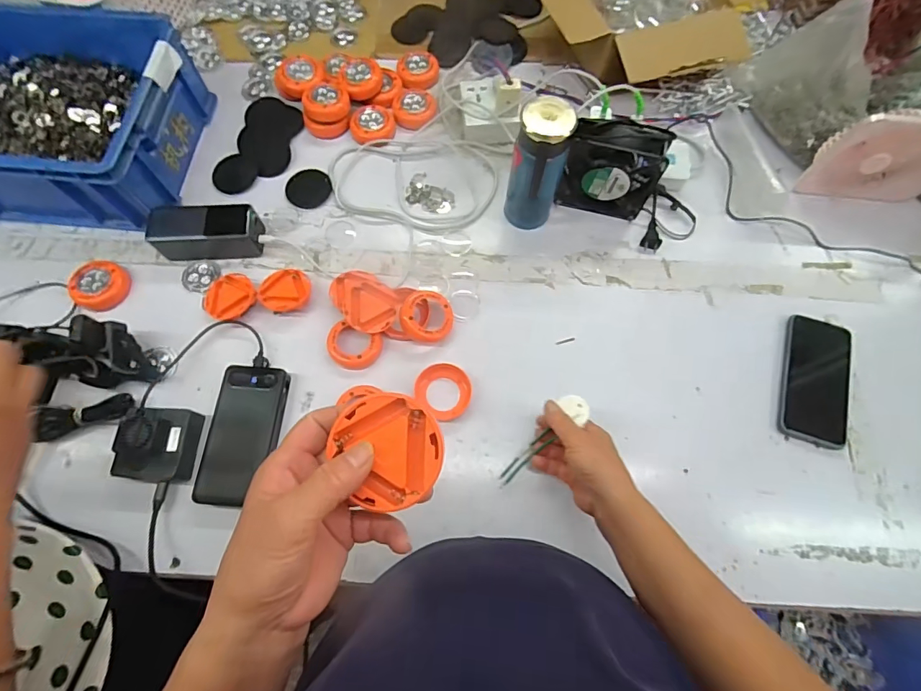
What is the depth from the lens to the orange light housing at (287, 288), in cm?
58.4
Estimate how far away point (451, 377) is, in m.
0.53
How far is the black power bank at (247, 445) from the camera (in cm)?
51.6
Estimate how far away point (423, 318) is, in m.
0.55
